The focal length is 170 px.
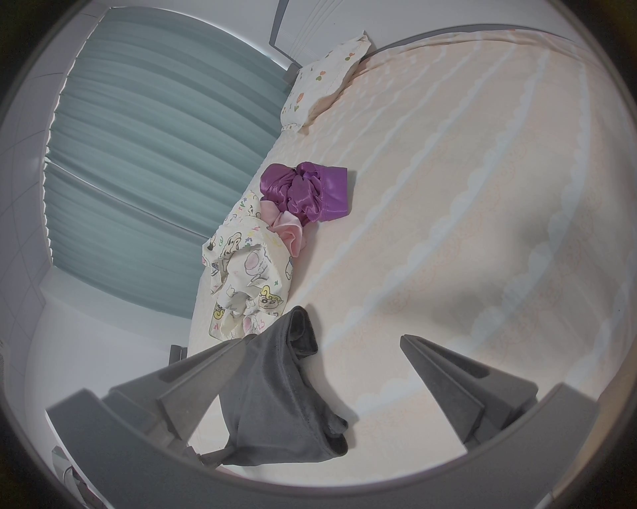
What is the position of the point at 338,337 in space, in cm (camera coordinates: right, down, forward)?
(2.1, 8.6, 17.0)

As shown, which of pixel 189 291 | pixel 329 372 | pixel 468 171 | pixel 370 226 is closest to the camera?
pixel 468 171

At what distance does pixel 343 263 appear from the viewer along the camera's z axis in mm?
203

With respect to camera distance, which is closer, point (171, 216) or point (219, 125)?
point (219, 125)

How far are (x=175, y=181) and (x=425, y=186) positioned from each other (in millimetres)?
1820

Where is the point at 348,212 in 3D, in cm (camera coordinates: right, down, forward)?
(4.2, -5.8, 22.8)

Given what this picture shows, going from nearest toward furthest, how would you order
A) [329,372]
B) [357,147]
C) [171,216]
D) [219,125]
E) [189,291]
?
[329,372] < [357,147] < [219,125] < [171,216] < [189,291]

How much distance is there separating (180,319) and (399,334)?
3150mm

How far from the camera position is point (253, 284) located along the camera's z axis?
0.793 feet

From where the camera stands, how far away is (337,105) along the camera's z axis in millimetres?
418

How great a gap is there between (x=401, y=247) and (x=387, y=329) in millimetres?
75

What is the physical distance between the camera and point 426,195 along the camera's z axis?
0.15 metres

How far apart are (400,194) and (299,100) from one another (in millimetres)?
620

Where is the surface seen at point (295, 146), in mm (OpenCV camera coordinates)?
(-80, -388, 551)

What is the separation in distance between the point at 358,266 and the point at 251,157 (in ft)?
5.10

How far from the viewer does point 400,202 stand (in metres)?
0.17

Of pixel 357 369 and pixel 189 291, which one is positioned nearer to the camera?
pixel 357 369

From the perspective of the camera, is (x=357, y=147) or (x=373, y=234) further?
(x=357, y=147)

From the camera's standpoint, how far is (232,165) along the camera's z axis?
1.30 m

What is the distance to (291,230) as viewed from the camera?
0.849ft

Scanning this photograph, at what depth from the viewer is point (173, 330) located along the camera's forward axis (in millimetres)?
1969

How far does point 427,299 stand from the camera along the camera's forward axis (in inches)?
4.68

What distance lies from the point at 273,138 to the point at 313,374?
162.8cm
